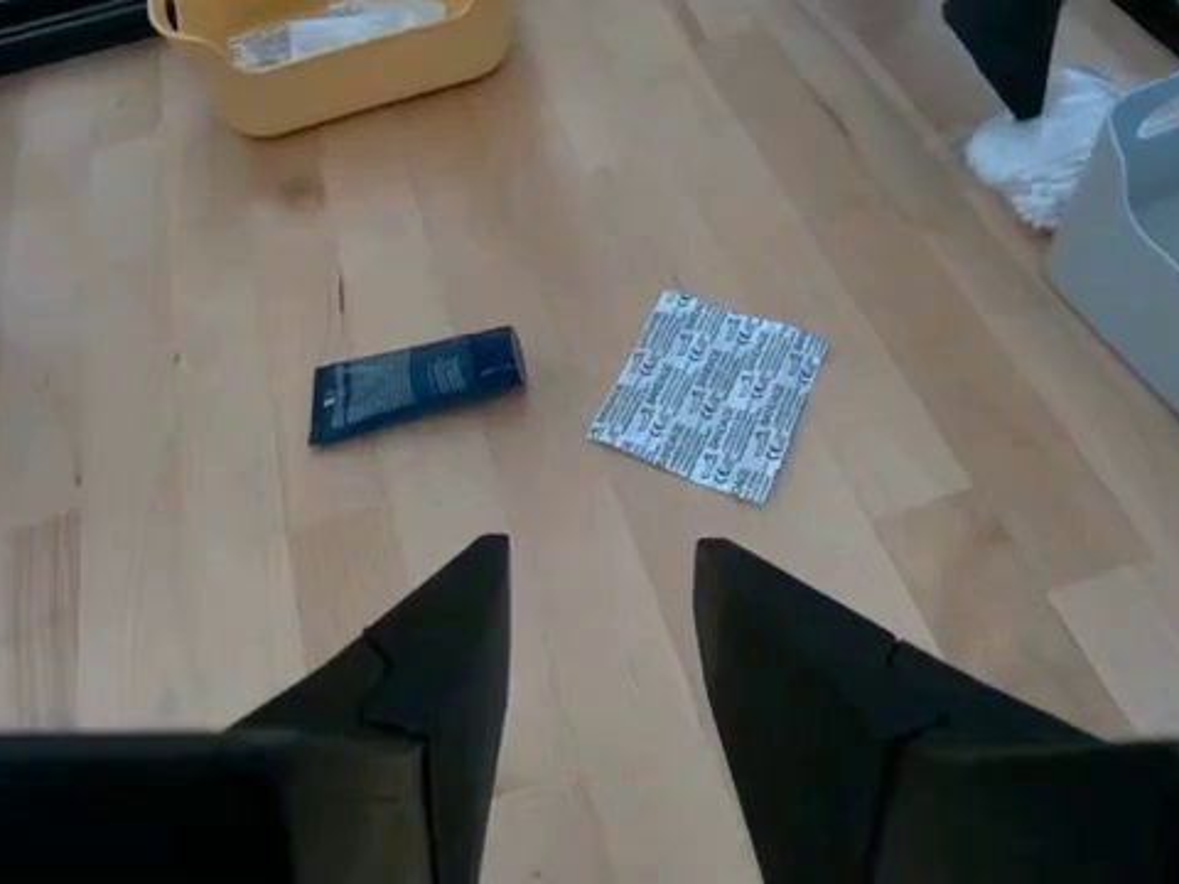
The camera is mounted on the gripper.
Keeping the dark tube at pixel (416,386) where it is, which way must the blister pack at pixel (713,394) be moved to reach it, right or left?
Left
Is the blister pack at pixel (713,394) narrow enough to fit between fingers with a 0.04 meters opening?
No
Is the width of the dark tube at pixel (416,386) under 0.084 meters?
Yes
